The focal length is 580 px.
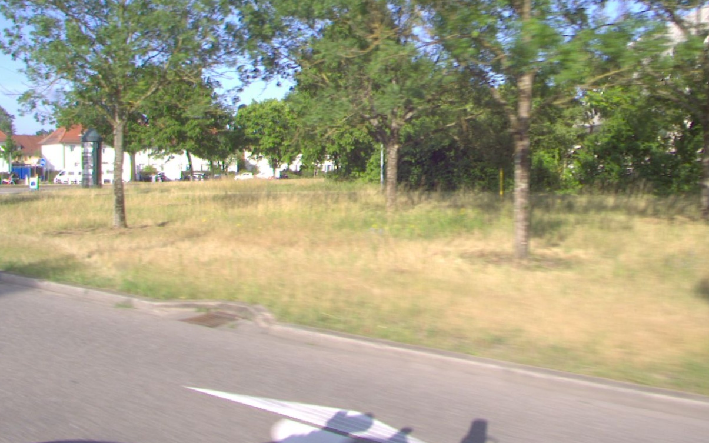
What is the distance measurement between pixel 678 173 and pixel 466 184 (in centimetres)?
1112

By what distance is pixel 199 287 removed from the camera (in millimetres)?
7909

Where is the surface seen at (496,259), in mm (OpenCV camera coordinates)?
(2624, 674, 10500)

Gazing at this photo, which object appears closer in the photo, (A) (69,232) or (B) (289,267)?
(B) (289,267)

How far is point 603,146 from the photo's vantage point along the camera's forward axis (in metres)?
27.0

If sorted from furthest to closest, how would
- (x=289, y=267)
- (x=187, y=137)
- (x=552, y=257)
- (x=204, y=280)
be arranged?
(x=187, y=137) > (x=552, y=257) > (x=289, y=267) > (x=204, y=280)

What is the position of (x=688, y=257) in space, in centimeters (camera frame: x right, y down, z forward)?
(513, 55, 848)

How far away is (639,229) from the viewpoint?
11960 millimetres

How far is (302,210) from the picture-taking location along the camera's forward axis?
17.5 metres

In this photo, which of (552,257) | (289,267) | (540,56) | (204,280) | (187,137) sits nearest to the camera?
(540,56)

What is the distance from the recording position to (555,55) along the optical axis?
729 cm

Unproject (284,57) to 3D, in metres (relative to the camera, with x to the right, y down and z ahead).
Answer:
(-2.32, -5.31, 19.42)

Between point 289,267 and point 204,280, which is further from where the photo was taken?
point 289,267

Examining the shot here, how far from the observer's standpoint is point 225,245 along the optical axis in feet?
42.1

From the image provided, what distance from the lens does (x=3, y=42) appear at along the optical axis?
17.2 metres

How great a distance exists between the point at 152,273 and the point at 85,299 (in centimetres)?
125

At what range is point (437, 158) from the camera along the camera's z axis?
3289 centimetres

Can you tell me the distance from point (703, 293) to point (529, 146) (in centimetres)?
388

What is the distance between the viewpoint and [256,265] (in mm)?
9376

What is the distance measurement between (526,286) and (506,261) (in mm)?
2603

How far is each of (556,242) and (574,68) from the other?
5.88m

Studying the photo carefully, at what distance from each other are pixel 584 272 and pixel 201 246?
8.29m
